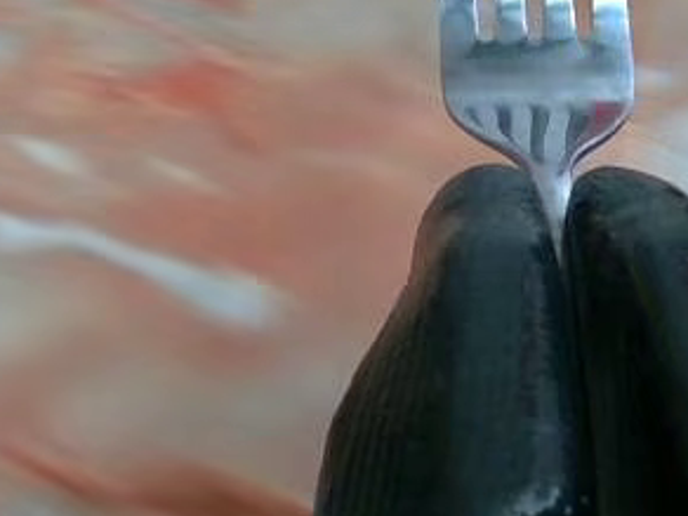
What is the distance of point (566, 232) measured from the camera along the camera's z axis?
88 millimetres

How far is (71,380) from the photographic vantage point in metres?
0.176

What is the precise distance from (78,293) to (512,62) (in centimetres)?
10.9

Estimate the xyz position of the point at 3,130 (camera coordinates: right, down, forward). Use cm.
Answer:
(-8.1, -3.0, 23.1)

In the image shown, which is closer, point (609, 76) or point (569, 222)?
point (569, 222)

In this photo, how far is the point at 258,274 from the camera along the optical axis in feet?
0.635

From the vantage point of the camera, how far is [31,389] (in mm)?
174

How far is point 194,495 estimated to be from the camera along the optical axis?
0.158 meters

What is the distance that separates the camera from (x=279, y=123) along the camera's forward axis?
230 mm

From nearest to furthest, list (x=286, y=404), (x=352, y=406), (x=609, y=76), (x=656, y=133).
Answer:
(x=352, y=406), (x=609, y=76), (x=286, y=404), (x=656, y=133)

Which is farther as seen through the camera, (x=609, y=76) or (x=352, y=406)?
(x=609, y=76)

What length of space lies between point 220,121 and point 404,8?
71 mm

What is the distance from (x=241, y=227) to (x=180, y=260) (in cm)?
1.5

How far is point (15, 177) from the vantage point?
0.217 m

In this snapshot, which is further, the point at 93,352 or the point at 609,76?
the point at 93,352

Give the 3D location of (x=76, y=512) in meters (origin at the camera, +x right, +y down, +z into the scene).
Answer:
(-0.043, 0.041, 0.156)

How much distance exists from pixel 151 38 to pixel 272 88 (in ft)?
0.136

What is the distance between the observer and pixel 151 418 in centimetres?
16.9

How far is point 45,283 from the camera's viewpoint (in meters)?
0.193

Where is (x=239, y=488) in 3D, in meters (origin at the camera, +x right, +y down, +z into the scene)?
(-0.017, 0.038, 0.159)

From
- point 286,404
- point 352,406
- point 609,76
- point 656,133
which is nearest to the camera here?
point 352,406
